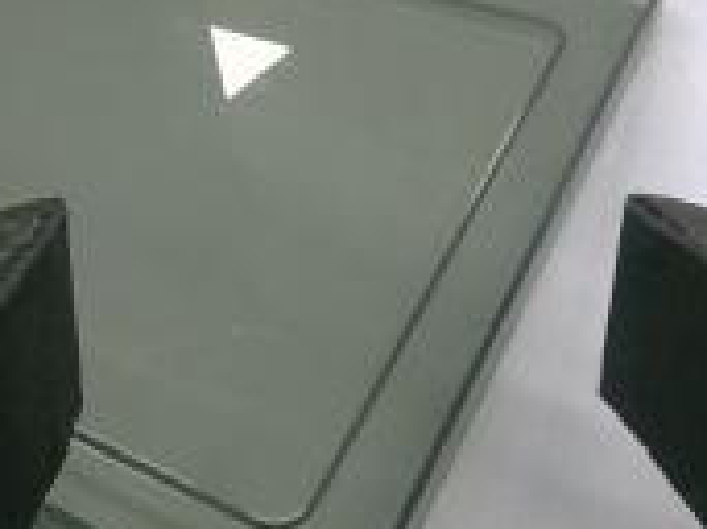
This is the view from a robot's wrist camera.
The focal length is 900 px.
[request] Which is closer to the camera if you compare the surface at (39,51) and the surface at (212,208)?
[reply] surface at (212,208)
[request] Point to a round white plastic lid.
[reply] round white plastic lid not found
